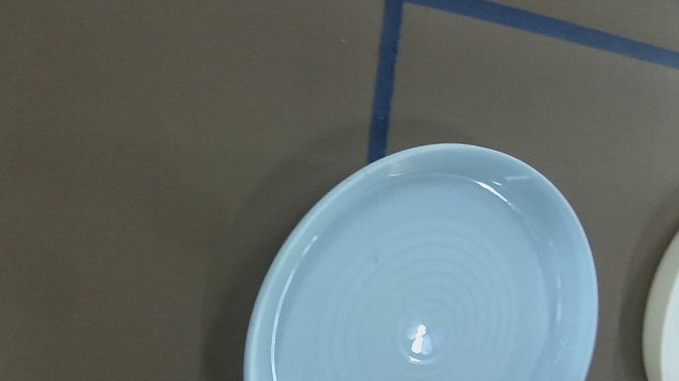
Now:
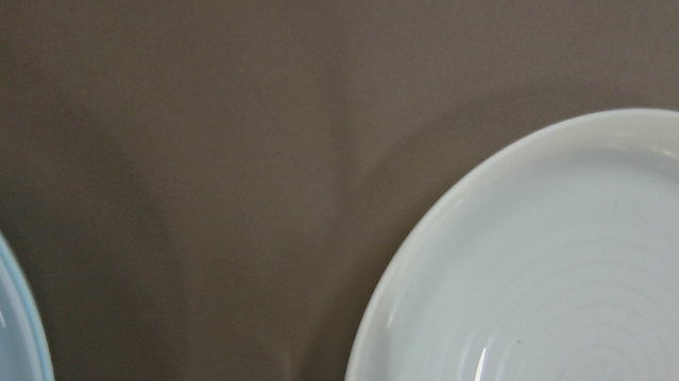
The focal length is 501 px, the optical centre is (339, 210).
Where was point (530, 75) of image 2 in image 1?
out of view
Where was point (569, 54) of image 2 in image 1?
out of view
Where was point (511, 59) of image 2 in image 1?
out of view
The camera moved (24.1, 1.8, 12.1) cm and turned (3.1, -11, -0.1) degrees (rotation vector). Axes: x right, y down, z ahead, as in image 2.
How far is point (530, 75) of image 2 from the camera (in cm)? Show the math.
Same point in image 1: out of view, so can't triangulate
Depth by eye ≈ 16.0 cm
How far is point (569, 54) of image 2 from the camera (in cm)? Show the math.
Same point in image 1: out of view, so can't triangulate
Depth by eye ≈ 16.2 cm
